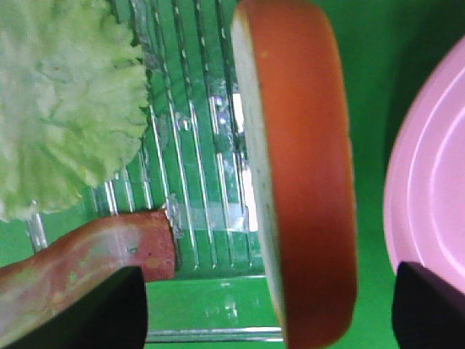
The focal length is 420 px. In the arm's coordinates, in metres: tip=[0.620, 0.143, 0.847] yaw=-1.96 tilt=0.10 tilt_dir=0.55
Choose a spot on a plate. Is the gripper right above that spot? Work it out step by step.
Plate: at (462, 189)
Where the gripper would land: (281, 179)
Error right in the image ≈ 0.093 m
Error up in the image ≈ 0.002 m
Image right, in the arm's axes = (cos(yaw), sin(yaw)) = (cos(-1.96), sin(-1.96)) = (-0.379, -0.925)
Image up, in the arm's axes = (-sin(yaw), cos(yaw)) = (0.925, -0.379)
Move = error right × image right + error up × image up = 0.093 × (-0.379, -0.925) + 0.002 × (0.925, -0.379) = (-0.033, -0.087) m
New position = tip + move = (0.620, 0.143) + (-0.033, -0.087) = (0.587, 0.056) m
Length of the move = √((-0.033)² + (-0.087)²) = 0.093 m
Lined up (within 0.02 m)? 0.093 ≥ 0.02, so no
